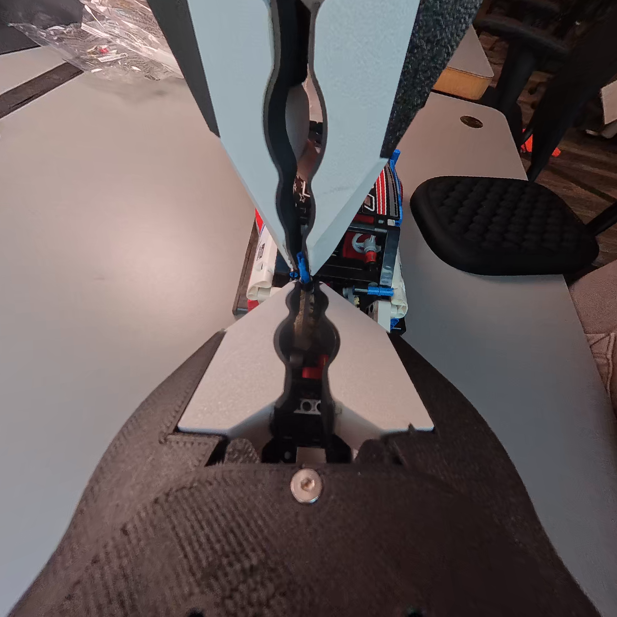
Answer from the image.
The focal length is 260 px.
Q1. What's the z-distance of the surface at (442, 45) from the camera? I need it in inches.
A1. Somewhere near 2.5 inches.

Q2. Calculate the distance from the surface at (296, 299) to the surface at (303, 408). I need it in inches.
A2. approx 2.4 inches

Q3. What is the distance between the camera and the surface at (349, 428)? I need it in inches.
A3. 2.7 inches from the camera.

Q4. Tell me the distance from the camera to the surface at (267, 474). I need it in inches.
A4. Estimated at 2.0 inches.

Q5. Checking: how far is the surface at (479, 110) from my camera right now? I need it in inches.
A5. That's 16.9 inches.

